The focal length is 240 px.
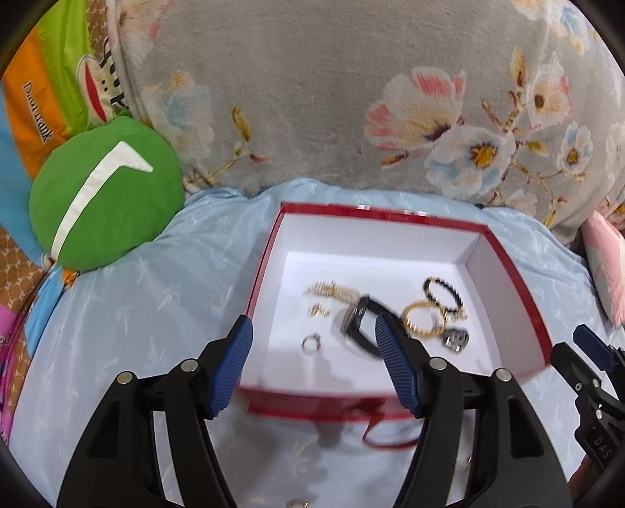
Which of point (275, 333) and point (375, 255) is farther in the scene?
point (375, 255)

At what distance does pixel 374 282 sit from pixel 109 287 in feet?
1.421

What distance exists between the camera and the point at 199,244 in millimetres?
363

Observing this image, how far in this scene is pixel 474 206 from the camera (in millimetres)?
448

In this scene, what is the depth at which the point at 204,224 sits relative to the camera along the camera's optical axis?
39.4 cm

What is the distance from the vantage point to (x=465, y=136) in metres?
0.351

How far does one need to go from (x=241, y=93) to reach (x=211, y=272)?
296mm

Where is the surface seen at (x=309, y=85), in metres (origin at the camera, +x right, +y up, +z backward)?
(-0.005, 0.268, -0.316)

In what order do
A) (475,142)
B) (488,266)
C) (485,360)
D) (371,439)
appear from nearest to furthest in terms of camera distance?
(371,439), (485,360), (488,266), (475,142)

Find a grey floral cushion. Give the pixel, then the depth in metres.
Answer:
(352, 98), 0.329 metres

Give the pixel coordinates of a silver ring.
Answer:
[311,344]

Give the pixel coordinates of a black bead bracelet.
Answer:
(445, 293)

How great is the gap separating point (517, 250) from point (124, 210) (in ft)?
2.584

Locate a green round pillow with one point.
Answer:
(102, 195)

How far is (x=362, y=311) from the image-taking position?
25.2cm

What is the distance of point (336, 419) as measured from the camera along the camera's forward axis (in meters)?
0.195

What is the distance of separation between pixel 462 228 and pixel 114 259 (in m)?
0.605

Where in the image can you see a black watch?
(361, 321)

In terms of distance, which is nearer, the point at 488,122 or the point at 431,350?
the point at 431,350

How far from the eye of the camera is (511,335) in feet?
0.738

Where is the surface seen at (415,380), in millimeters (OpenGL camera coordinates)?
(35, -43, -68)

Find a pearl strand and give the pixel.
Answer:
[332, 291]

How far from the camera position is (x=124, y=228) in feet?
1.133
